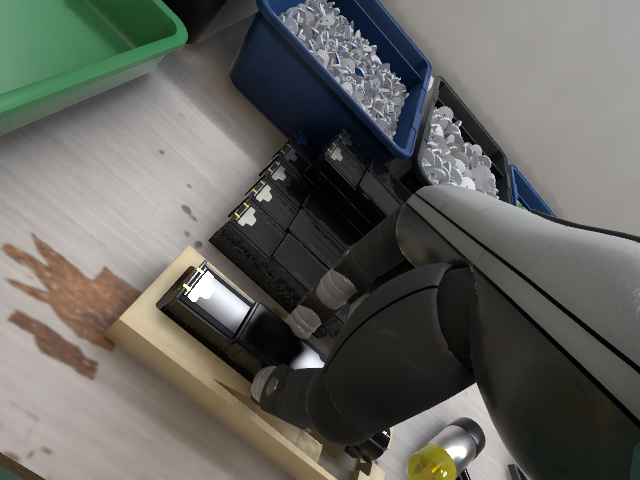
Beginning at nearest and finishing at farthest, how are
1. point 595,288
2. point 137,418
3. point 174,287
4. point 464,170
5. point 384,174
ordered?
point 595,288 < point 137,418 < point 174,287 < point 384,174 < point 464,170

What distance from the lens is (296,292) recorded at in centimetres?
21.2

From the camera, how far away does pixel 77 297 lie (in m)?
0.157

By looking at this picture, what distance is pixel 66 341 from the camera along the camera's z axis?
0.148m

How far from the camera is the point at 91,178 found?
18.4 cm

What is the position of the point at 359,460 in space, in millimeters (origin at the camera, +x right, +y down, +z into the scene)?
(20, 112, 198)

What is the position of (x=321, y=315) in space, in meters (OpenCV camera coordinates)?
(0.001, 0.034, 0.175)

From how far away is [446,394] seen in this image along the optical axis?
0.285ft

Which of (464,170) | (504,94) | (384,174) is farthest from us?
(504,94)

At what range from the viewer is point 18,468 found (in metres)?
0.130

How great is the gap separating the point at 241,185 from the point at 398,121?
172 millimetres

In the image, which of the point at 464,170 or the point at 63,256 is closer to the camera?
the point at 63,256

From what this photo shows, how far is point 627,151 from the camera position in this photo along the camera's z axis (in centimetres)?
69.6

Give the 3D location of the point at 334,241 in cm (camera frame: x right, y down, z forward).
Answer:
(0.9, 0.1, 24.2)

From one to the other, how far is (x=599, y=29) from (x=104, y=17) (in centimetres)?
70.6

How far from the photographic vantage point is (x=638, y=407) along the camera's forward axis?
0.048m

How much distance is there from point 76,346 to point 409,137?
0.248 metres

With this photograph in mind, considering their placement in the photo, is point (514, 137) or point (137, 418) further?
point (514, 137)

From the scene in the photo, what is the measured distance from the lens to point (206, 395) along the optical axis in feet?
0.523

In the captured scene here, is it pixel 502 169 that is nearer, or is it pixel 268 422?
pixel 268 422

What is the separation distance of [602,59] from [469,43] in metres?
0.208

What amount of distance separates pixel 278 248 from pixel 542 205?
42.6cm

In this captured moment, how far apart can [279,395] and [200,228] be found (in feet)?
0.371
